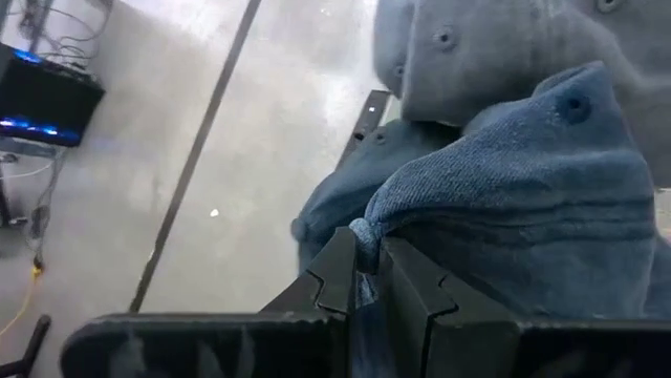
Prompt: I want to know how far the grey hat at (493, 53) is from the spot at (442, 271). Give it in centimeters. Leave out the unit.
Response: 8.7

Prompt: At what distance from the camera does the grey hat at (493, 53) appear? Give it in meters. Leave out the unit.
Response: 0.121

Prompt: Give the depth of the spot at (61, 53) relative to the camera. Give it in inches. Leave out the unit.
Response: 86.2

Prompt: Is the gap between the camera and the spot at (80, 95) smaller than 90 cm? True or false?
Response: False.

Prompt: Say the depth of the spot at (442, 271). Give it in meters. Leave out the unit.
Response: 0.076

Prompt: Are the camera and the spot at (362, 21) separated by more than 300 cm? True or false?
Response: False.

